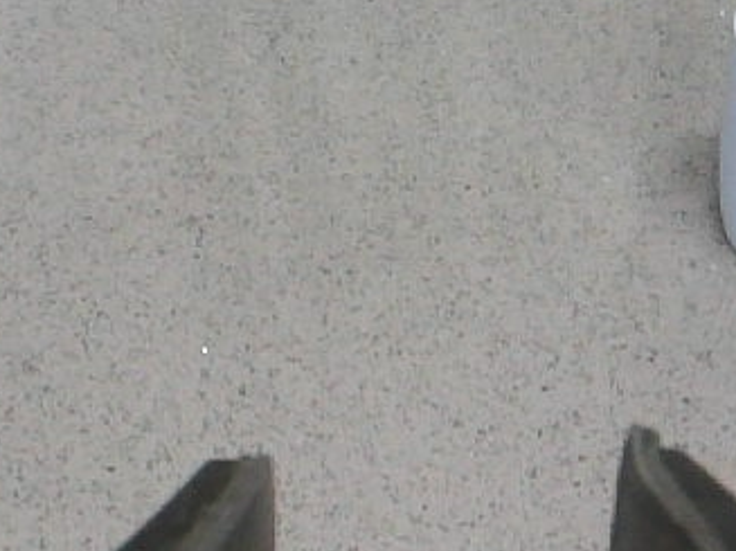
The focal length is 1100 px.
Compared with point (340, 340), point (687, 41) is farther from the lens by 117 millimeters.
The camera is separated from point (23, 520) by 403 millimeters.
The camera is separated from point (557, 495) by 390 millimeters.
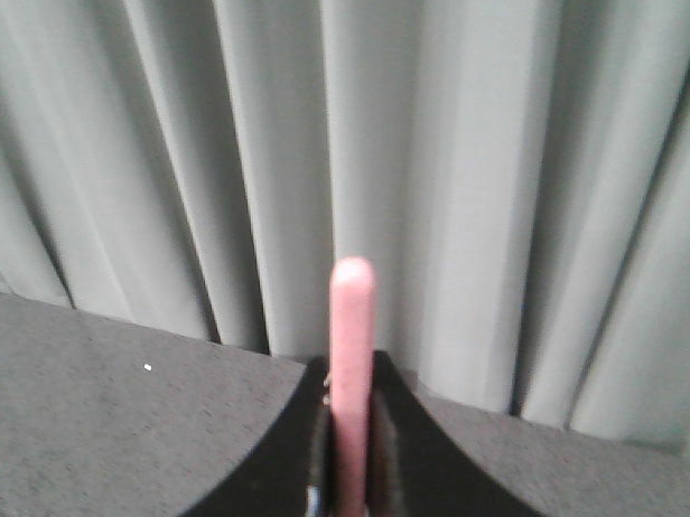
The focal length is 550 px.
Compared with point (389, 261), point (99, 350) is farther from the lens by 112 millimeters.
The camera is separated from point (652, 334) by 459 millimeters.
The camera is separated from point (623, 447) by 520 millimeters.
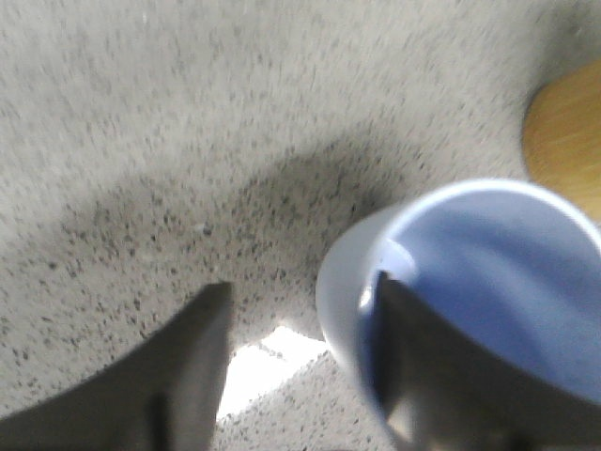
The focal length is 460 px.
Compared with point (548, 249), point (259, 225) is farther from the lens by 67 millimeters.
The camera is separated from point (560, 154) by 222 millimeters.
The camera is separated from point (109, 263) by 197 millimeters.
